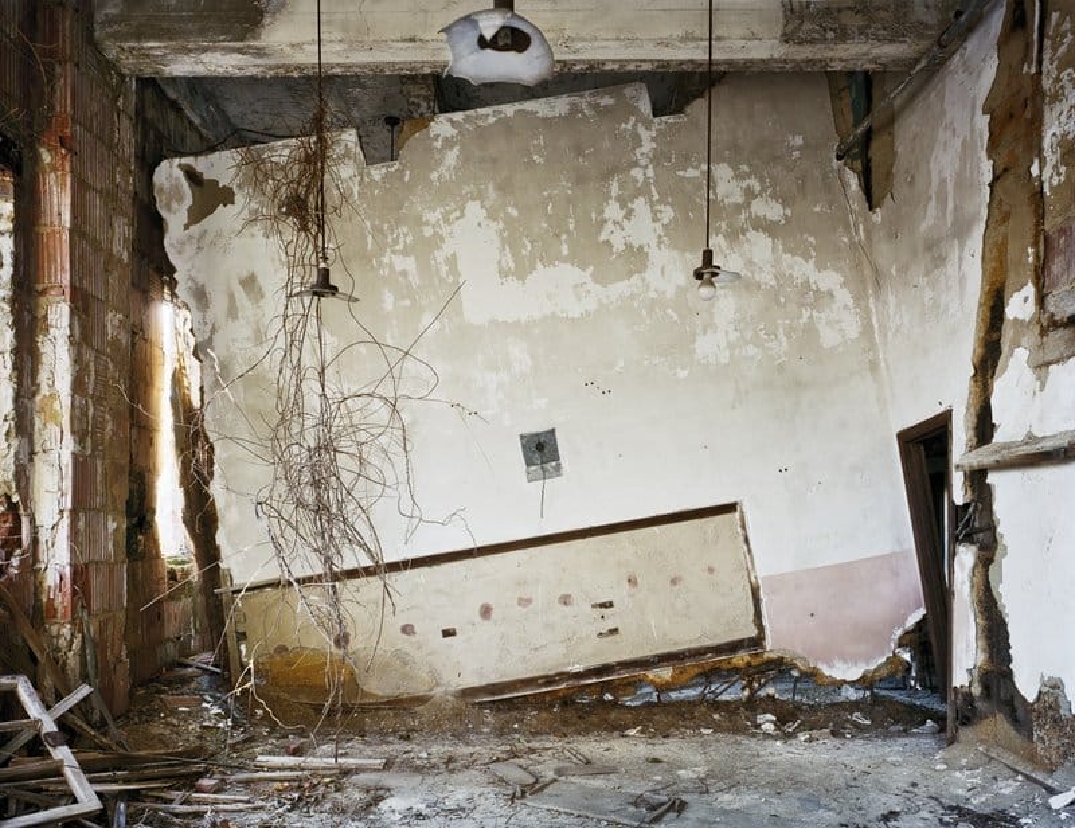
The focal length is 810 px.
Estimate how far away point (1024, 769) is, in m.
3.389
